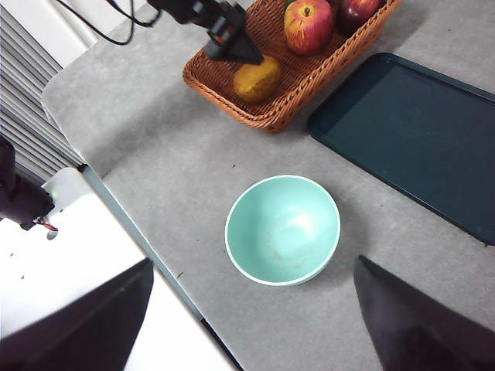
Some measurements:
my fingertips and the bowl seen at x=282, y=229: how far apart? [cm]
29.0

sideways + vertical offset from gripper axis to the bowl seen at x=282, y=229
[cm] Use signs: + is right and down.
[3.4, 12.6]

